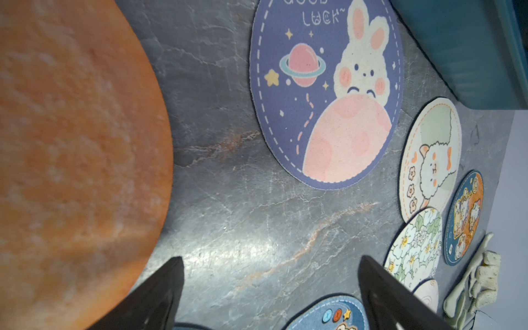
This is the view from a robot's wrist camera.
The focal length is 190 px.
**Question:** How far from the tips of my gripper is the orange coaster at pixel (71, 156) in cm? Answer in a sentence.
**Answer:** The gap from the gripper tips to the orange coaster at pixel (71, 156) is around 10.2 centimetres.

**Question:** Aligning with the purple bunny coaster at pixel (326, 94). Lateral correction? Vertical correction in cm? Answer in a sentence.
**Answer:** The horizontal and vertical correction to target the purple bunny coaster at pixel (326, 94) is 5.0 centimetres to the right and 6.7 centimetres up.

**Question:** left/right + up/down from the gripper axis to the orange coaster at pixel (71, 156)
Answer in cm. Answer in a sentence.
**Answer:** In the gripper's own frame, pointing the fingers straight at the orange coaster at pixel (71, 156) calls for a shift of 8.6 centimetres to the left and 5.3 centimetres up.

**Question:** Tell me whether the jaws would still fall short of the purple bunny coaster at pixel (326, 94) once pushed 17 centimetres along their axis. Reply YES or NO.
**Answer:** NO.

